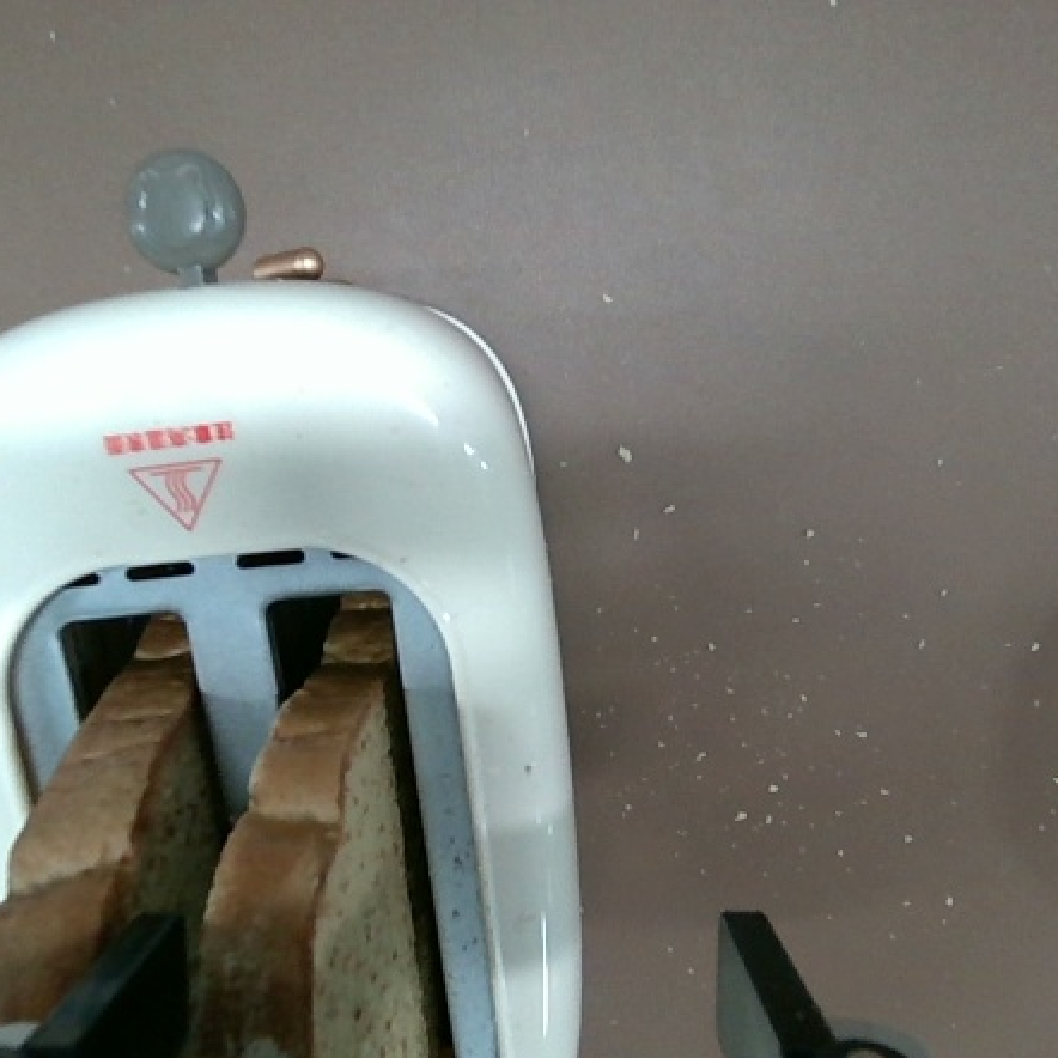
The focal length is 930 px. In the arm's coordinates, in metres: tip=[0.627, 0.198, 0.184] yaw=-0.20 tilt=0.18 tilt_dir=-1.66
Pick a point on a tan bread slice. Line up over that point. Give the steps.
Tan bread slice: pixel (317, 1054)
Spot straight below the gripper: (461, 839)
Gap right in the picture ≈ -0.018 m
Gap up in the picture ≈ 0.004 m
Picture right, in the arm's axes = (cos(yaw), sin(yaw)) = (cos(-0.20), sin(-0.20)) = (0.980, -0.199)
Picture up, in the arm's axes = (-sin(yaw), cos(yaw)) = (0.199, 0.980)
Move = gap right × picture right + gap up × picture up = -0.018 × (0.980, -0.199) + 0.004 × (0.199, 0.980) = (-0.017, 0.008) m
Goal = tip + move = (0.627, 0.198) + (-0.017, 0.008) = (0.610, 0.206) m
Distance to move = √((-0.017)² + 0.008²) = 0.019 m
Already lined up (within 0.02 m)? 0.019 < 0.02, so yes
